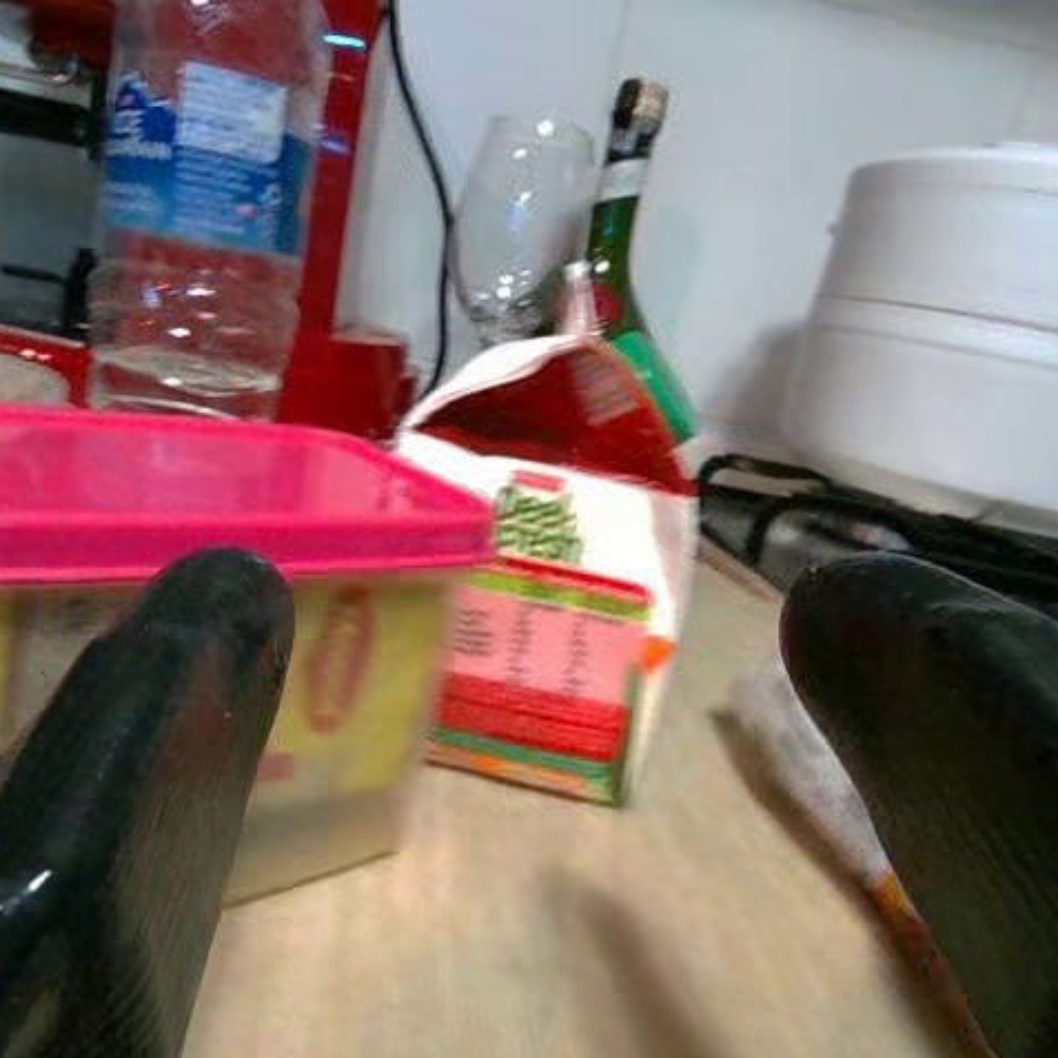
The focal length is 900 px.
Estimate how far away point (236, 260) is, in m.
0.270
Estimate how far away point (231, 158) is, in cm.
25.9
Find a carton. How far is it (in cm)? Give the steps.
Location: (564, 602)
Edge pixels: (532, 338), (580, 800)
Apparent size = √((580 − 532)² + (800 − 338)²) = 464 px
Physical size ≈ 9.6 cm
Distance from the camera = focal length × physical size ÷ apparent size = 900 × 9.6 ÷ 464 = 18.6 cm
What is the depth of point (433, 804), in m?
0.180
